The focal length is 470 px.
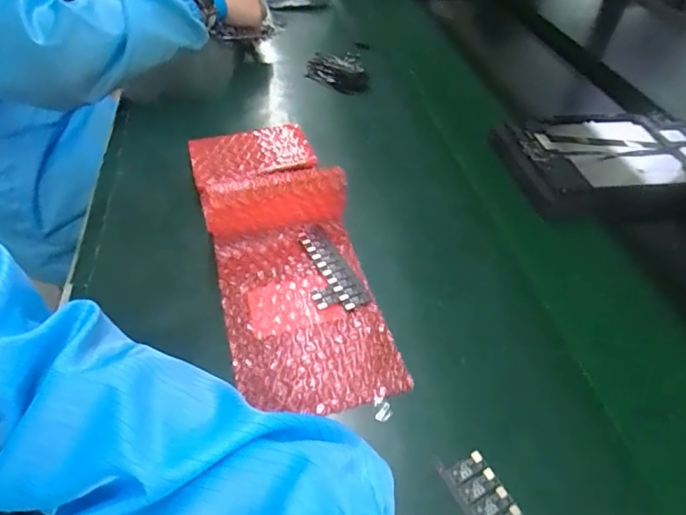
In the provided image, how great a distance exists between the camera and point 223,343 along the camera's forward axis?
0.36 meters

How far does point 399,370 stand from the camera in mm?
338

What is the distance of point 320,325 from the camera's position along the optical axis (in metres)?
0.37

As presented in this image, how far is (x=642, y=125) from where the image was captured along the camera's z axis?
57.3 cm

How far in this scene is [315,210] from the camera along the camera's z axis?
0.42 m

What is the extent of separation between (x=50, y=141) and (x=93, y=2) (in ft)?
0.92

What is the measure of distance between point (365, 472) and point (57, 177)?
71.7 centimetres

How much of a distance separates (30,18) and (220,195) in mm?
333

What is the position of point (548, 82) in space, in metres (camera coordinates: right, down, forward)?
(0.421, -0.358, 0.940)

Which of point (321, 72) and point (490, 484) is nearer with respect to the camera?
point (490, 484)

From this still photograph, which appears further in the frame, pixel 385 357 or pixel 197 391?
pixel 385 357

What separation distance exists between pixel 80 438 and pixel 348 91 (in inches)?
20.72

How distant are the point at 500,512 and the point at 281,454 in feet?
0.49

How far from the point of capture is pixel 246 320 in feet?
1.21

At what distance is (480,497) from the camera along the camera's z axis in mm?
280

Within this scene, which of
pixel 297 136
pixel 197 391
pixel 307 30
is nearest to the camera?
pixel 197 391

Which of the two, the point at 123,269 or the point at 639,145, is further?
the point at 639,145

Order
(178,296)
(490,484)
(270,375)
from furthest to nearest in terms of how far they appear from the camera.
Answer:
(178,296) → (270,375) → (490,484)

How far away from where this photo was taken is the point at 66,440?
22.3 centimetres

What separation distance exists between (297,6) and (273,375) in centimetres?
81.5

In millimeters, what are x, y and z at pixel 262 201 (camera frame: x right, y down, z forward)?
(-66, -47, 391)

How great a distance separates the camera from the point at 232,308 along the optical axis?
376 mm

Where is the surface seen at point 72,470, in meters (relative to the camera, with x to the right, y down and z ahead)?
(-0.125, 0.098, 0.222)
